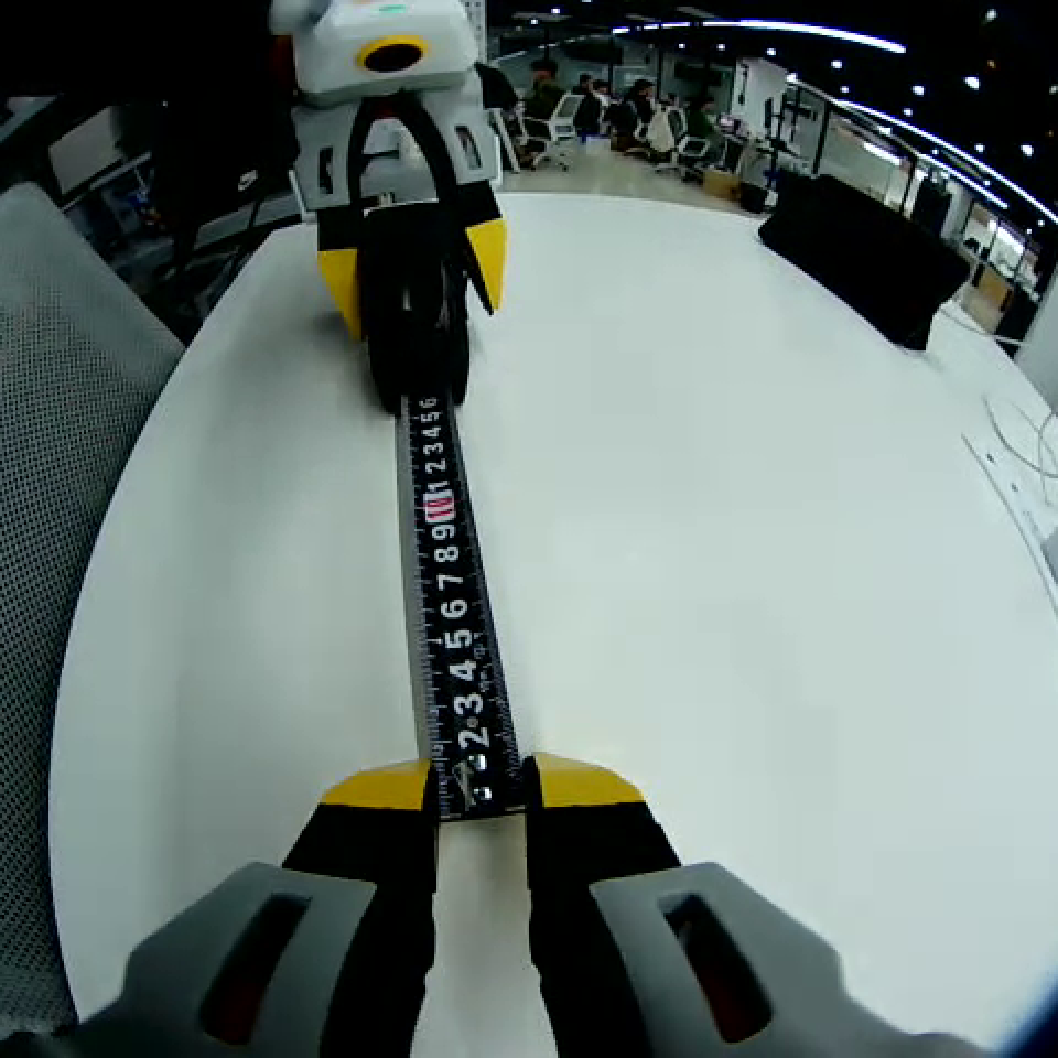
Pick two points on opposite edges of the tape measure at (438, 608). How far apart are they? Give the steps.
Physical size ≈ 2.4 cm
Edges: (411, 614), (487, 600)
Size in pixels = √((487 − 411)² + (614 − 600)²) = 77 px
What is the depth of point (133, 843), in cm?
10.6
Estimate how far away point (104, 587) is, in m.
0.165
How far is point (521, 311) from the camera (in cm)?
26.2
